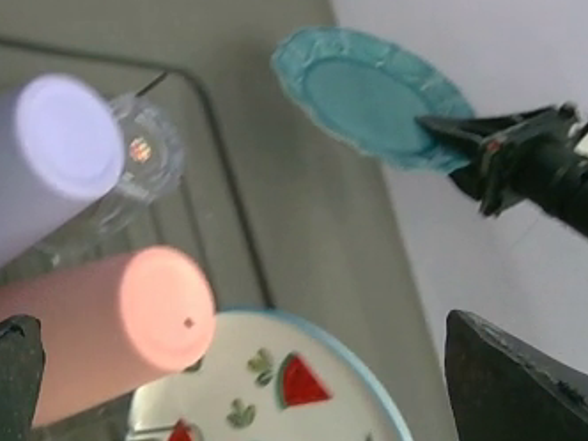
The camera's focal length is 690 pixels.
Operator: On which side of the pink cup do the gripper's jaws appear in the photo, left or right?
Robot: Right.
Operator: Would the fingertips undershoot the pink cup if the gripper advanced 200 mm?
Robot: No.
